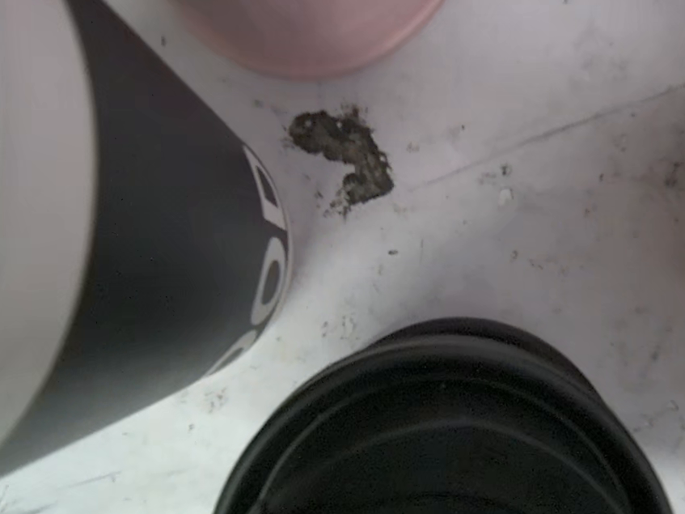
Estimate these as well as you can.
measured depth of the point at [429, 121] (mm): 150
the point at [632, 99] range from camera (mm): 136
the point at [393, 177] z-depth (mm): 151
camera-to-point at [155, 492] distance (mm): 162
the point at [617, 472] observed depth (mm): 84
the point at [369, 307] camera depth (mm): 150
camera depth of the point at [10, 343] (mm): 54
